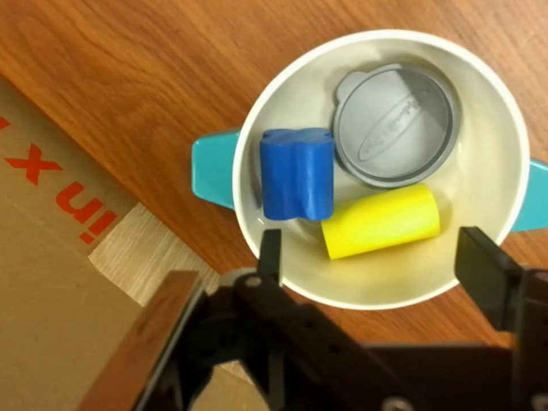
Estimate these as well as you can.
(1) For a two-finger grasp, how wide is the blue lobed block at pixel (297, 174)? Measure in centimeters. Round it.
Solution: The estimated width of the blue lobed block at pixel (297, 174) is 4 centimeters.
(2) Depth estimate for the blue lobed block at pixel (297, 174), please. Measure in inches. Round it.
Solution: Looking through the camera, the blue lobed block at pixel (297, 174) is about 8 inches away.
